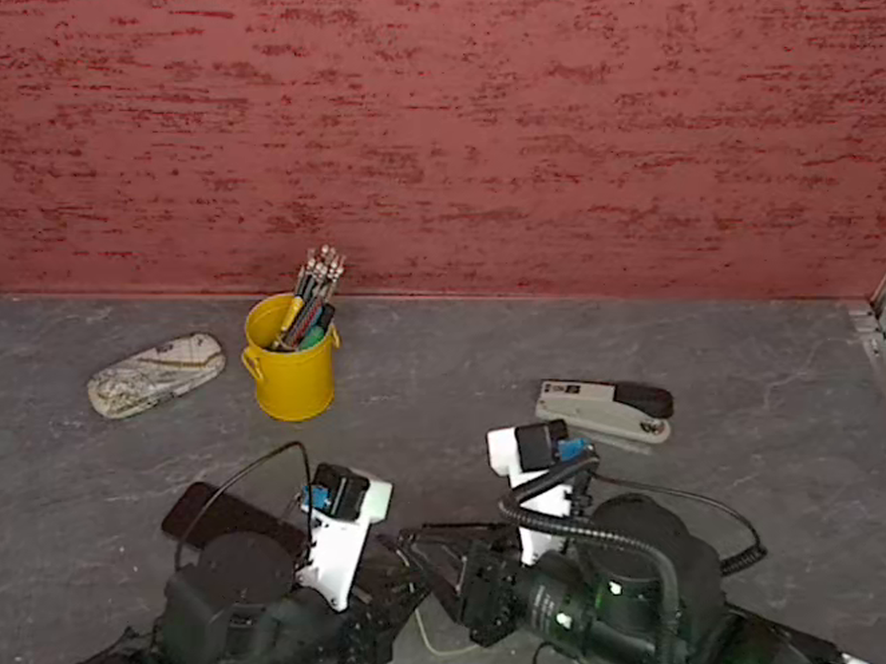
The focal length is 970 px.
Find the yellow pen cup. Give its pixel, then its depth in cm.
(296, 386), 108.4 cm
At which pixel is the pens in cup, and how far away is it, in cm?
(308, 328), 104.9 cm
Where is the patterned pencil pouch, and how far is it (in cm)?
(165, 368), 112.2 cm
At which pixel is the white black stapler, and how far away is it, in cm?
(612, 411), 108.9 cm
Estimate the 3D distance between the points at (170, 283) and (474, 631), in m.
0.755
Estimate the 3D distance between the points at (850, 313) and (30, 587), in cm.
102.9
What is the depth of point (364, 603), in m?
0.649
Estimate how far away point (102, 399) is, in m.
1.103
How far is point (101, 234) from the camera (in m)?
1.191
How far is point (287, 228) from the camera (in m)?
1.181
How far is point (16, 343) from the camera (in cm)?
120.4
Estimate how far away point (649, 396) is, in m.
1.100
